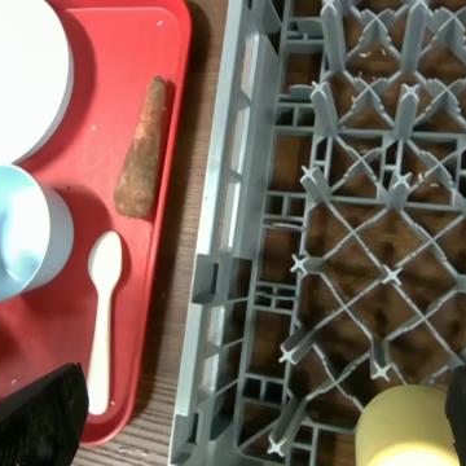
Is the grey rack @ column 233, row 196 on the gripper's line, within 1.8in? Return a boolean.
True
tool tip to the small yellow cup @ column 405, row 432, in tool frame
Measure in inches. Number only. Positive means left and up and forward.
[-2.7, -4.0, 2.9]
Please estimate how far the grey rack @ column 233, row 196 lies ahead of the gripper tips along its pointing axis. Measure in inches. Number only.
7.7
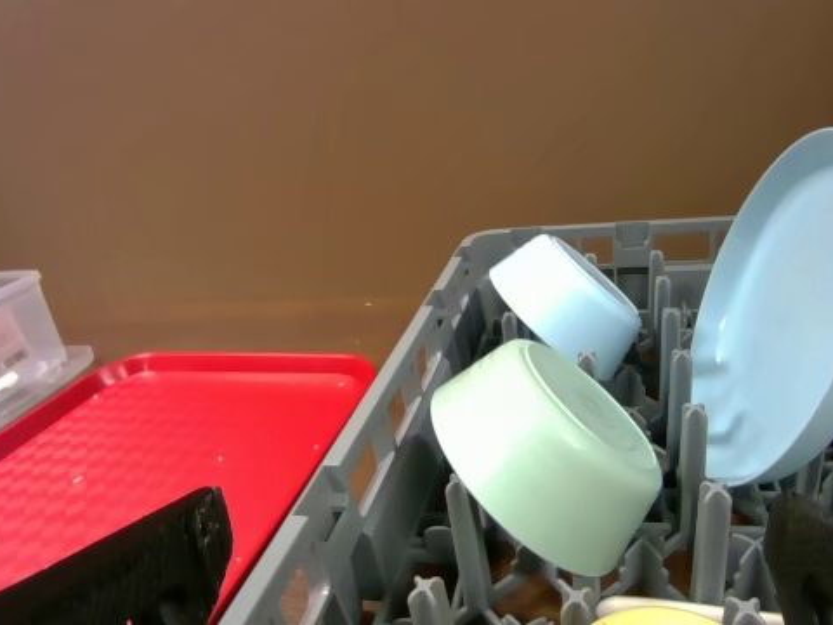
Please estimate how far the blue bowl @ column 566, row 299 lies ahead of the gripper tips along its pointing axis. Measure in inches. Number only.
10.3
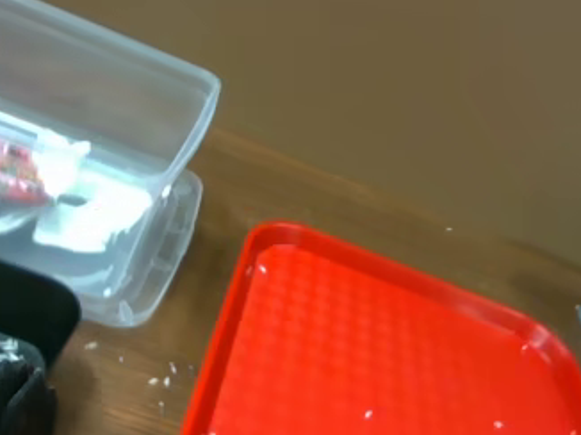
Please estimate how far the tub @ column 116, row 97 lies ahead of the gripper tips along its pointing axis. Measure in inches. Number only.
14.4
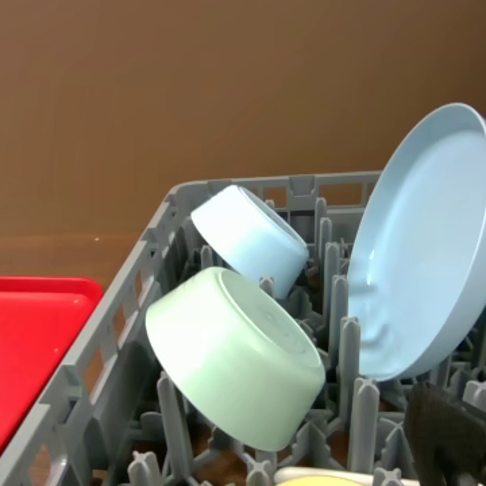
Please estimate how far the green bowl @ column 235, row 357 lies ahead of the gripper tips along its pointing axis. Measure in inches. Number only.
4.3
